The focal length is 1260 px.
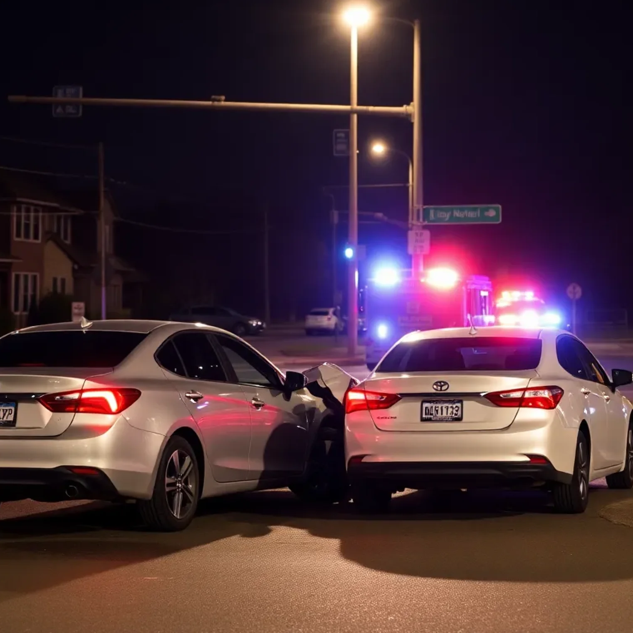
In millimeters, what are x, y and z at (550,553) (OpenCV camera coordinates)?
(1504, 1526, 8118)

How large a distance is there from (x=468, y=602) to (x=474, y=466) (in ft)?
8.78

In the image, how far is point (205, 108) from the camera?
23.4 meters

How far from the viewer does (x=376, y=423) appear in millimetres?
9664

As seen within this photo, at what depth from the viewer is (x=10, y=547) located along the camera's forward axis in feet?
27.4

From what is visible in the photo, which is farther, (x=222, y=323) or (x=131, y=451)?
(x=222, y=323)

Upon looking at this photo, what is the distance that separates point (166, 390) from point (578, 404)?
3.28m

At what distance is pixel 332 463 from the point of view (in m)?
10.9

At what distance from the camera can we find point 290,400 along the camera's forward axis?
419 inches

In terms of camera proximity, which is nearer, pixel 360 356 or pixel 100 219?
pixel 360 356

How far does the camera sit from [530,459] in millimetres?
9313

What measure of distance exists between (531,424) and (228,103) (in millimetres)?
15142

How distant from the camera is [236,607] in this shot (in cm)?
663

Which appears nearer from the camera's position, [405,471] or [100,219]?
[405,471]

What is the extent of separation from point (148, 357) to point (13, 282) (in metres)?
55.7

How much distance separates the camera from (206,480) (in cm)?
934

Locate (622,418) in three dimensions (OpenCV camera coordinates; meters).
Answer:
(2.80, 0.94, 11.57)

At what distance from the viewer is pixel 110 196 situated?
76.4 m

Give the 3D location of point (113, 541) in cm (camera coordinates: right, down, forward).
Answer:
(-138, 153, 860)

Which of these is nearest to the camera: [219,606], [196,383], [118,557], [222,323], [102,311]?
[219,606]

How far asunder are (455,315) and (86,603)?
23486mm

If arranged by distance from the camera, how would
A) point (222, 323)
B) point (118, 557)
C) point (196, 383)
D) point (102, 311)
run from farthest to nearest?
point (222, 323) → point (102, 311) → point (196, 383) → point (118, 557)

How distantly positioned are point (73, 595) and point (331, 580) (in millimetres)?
1475
